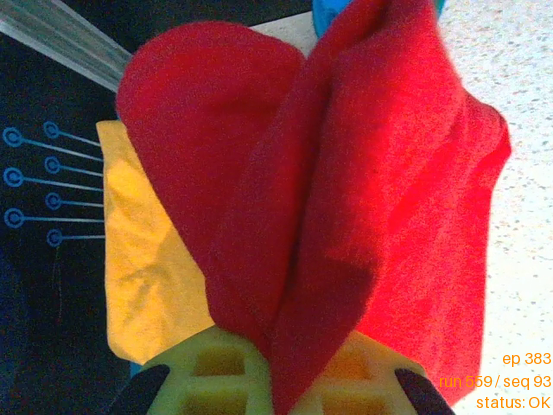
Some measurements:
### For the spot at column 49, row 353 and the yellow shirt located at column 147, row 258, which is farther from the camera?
the spot at column 49, row 353

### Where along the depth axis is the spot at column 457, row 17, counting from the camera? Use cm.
33 cm

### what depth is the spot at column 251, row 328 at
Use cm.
7 cm

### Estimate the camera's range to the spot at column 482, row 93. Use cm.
32 cm

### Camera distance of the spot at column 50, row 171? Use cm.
34 cm

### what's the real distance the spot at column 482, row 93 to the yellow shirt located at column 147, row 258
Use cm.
34 cm

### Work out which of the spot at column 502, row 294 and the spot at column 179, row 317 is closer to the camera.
the spot at column 179, row 317

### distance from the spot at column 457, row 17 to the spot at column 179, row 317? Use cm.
38 cm

